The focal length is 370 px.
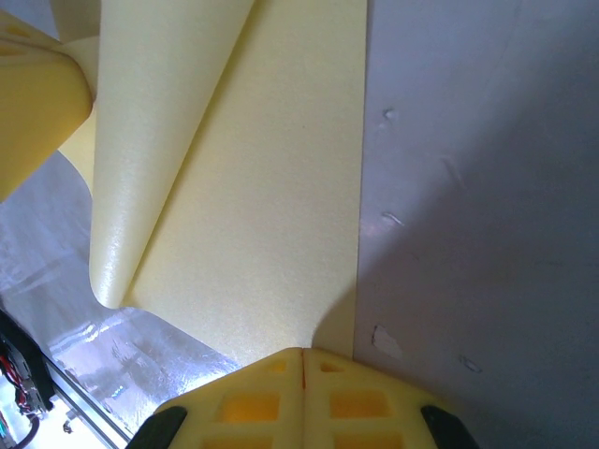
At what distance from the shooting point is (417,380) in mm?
75

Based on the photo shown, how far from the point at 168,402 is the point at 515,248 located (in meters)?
0.06

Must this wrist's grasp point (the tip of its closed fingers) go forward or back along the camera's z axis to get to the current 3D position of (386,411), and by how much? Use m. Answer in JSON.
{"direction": "back", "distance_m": 0.027}

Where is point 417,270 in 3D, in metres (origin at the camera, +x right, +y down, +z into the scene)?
(0.021, 0.008, 0.066)

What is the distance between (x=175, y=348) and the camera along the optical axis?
139 millimetres

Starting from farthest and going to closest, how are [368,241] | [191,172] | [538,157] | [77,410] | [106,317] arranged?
[77,410] > [106,317] > [191,172] > [368,241] > [538,157]

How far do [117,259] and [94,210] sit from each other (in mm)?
17

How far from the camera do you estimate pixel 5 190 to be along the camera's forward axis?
8.6 cm

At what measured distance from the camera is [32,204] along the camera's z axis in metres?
0.18

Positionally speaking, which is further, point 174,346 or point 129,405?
point 129,405

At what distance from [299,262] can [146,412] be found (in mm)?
156

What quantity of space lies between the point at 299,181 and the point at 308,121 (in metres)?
0.01

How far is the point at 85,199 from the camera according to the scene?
0.460ft

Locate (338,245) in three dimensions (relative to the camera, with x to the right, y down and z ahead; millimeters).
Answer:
(8, 3, 75)

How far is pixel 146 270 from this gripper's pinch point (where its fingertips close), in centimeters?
6.8

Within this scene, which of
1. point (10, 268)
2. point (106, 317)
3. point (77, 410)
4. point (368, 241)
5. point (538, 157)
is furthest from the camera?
point (77, 410)

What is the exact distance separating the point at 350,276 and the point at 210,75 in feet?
0.16

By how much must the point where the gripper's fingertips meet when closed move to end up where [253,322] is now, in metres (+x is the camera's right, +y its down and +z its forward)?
(-0.014, -0.009, 0.009)

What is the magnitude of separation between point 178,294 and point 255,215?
52 millimetres

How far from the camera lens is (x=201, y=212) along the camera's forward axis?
0.10m

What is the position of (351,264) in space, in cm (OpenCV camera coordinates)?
(1.0, 0.7, 7.5)

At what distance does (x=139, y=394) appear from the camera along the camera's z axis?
0.599 feet

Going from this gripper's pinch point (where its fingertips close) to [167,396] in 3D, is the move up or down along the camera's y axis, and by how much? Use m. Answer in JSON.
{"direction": "down", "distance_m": 0.039}

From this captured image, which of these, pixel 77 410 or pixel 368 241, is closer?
pixel 368 241

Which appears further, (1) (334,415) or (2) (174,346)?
(2) (174,346)

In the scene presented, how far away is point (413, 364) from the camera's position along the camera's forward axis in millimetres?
74

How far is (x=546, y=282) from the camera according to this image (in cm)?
5.4
